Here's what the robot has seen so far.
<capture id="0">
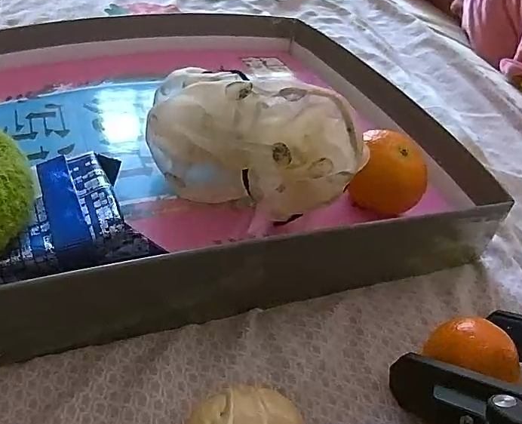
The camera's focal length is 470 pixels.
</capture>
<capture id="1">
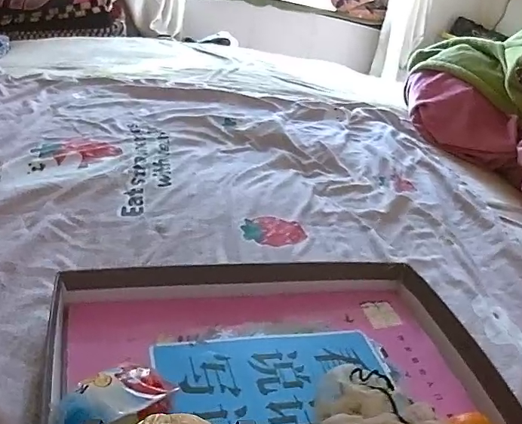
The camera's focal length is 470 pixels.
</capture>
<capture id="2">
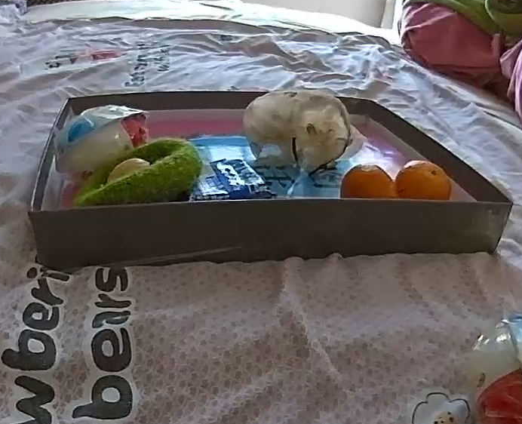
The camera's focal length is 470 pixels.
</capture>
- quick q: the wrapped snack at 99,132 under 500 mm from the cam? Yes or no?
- yes
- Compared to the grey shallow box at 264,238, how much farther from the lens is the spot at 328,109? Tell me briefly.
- Just about 76 mm.
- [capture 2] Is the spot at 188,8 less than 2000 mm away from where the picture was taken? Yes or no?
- yes
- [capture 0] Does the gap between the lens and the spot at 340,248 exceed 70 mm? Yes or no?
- yes
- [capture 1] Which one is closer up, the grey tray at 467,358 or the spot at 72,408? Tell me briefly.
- Going with the spot at 72,408.
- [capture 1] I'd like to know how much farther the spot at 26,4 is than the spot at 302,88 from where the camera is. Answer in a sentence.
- The spot at 26,4 is 339 mm farther back.
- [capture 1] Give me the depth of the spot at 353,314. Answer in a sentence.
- The depth is 380 mm.
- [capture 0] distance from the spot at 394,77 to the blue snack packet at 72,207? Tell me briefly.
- Looks like 328 mm.
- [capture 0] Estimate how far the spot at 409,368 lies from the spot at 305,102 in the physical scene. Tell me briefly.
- Roughly 94 mm.
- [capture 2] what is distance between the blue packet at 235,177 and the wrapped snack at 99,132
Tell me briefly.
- 90 mm or so.
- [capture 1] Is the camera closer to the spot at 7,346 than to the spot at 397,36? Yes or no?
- yes
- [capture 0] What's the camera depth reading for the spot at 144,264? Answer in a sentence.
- I'd say 125 mm.
